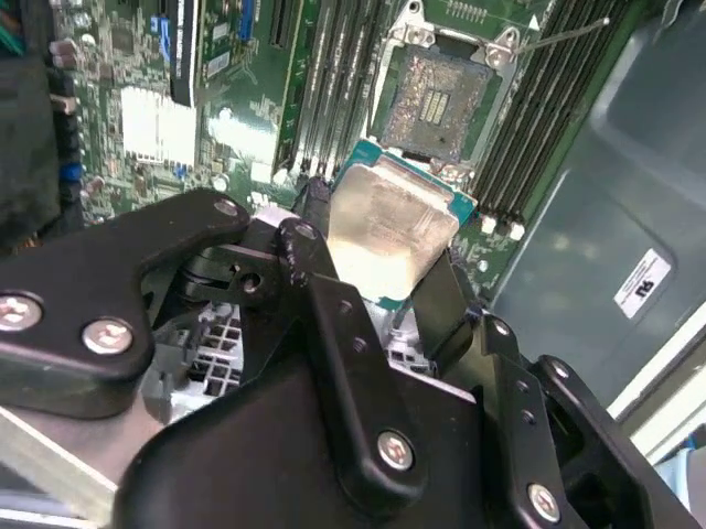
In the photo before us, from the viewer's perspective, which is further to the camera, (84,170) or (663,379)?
(84,170)

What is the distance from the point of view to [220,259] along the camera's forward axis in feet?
0.33

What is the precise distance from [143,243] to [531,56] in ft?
0.79

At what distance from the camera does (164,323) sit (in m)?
0.09

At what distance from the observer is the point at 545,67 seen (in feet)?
0.81

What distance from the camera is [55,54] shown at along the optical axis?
23.9 cm

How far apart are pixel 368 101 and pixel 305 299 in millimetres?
200

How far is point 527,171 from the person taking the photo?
0.28 meters

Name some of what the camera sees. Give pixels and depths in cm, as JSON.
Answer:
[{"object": "thin metal lever", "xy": [563, 36], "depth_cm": 19.6}, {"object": "cpu", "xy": [388, 220], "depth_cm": 14.1}]

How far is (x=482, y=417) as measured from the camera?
0.09m

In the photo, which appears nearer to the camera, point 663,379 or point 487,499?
point 487,499

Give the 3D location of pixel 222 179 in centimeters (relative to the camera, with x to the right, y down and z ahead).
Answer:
(-8.5, -5.5, 28.8)

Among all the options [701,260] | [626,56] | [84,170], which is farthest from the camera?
[84,170]

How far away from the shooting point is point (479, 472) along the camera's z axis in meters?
0.07

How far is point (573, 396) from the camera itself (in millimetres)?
102

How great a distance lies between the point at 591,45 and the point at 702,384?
0.18m

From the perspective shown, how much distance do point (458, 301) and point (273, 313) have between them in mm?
57

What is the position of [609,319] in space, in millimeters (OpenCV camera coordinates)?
(125, 27, 210)
